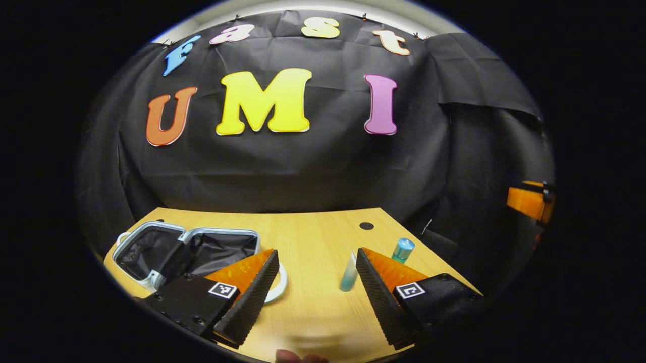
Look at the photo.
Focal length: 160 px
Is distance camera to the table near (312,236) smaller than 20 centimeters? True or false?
False
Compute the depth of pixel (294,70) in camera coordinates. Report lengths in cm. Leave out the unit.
44.6
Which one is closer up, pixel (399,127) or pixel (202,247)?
pixel (202,247)
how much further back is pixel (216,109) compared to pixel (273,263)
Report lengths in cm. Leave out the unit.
31.9
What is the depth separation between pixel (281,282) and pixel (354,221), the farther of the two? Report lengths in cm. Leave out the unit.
30.3
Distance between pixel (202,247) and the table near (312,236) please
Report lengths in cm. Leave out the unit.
34.0
